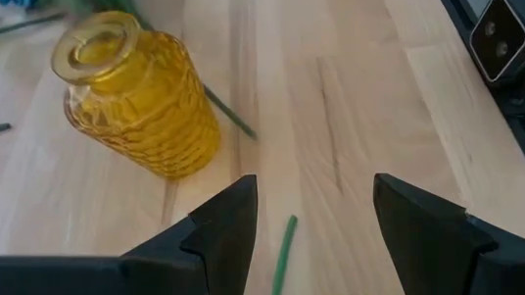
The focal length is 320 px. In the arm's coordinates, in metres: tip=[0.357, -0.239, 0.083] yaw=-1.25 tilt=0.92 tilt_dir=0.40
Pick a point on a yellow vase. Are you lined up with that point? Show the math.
Yellow vase: pixel (137, 105)
Going straight down, the gripper lands at: (319, 252)
Error right in the picture ≈ -0.084 m
Error up in the picture ≈ 0.053 m
Picture right, in the arm's axes = (cos(yaw), sin(yaw)) = (cos(-1.25), sin(-1.25)) = (0.315, -0.949)
Picture up, in the arm's axes = (-sin(yaw), cos(yaw)) = (0.949, 0.315)
Move = error right · picture right + error up · picture up = -0.084 · (0.315, -0.949) + 0.053 · (0.949, 0.315) = (0.024, 0.096) m
Target = tip + move = (0.357, -0.239) + (0.024, 0.096) = (0.381, -0.143) m
Distance to move = √(0.024² + 0.096²) = 0.099 m
Lined up (within 0.02 m)? 0.099 ≥ 0.02, so no
